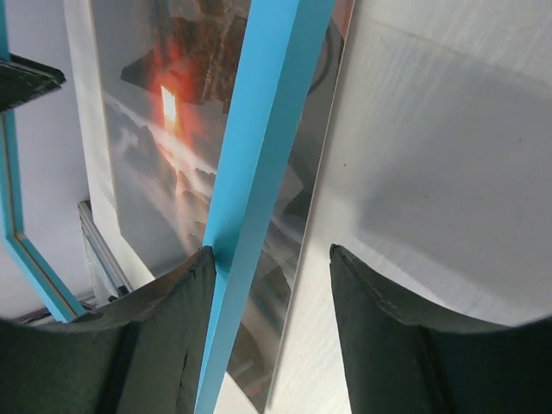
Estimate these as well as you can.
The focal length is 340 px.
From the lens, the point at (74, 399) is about 0.05 m away.
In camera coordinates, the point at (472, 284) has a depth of 0.12 m.
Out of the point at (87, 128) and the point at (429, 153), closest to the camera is the point at (429, 153).
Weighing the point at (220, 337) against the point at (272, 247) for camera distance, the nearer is the point at (220, 337).
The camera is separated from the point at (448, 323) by 0.07 m.
